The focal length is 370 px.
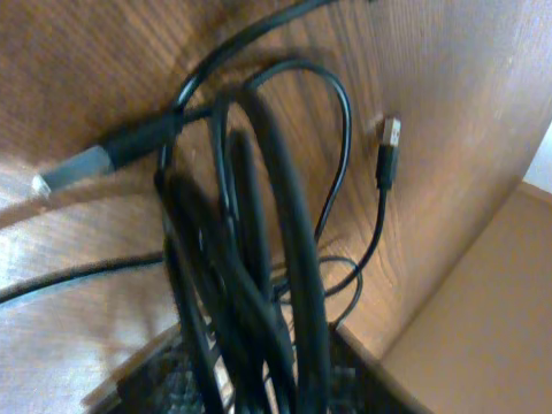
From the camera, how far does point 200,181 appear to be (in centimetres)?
11.5

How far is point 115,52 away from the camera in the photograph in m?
0.077

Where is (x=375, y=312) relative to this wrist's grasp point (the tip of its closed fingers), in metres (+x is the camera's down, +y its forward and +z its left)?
(0.085, 0.326, -0.114)

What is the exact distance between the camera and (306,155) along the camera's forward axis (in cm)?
14.9

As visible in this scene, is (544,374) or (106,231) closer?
(106,231)

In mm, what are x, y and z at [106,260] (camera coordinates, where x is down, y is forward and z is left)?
(15, 105, 48)

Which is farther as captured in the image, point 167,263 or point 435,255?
point 435,255

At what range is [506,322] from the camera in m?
0.760

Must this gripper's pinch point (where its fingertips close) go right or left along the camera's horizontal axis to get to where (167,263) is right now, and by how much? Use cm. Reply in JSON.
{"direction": "left", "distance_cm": 3.1}

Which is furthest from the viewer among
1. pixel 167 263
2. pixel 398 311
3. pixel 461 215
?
pixel 398 311

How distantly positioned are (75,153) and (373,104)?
0.413 feet

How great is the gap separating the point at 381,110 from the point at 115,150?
0.128 metres

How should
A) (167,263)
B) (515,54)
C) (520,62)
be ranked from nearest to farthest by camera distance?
(167,263)
(515,54)
(520,62)

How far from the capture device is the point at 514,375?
0.720 m

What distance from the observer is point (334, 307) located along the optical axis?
11.52 inches

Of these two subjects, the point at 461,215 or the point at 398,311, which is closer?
the point at 461,215

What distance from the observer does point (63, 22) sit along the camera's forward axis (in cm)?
6.8

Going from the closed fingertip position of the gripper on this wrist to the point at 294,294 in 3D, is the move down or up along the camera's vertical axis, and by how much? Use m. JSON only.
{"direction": "up", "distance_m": 0.017}

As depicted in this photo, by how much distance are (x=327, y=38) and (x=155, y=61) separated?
61mm

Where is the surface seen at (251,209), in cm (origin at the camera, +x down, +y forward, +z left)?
(0.1, 9.6, 0.6)

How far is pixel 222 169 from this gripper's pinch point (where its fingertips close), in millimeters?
48

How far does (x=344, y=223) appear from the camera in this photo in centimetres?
21.5

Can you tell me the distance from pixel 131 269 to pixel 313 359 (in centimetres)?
6.9

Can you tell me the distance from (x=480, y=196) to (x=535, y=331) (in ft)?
1.352

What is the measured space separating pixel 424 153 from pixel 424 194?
63 millimetres

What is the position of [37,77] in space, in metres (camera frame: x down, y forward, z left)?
(-0.024, 0.070, 0.045)

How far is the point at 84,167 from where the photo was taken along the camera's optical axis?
0.278 feet
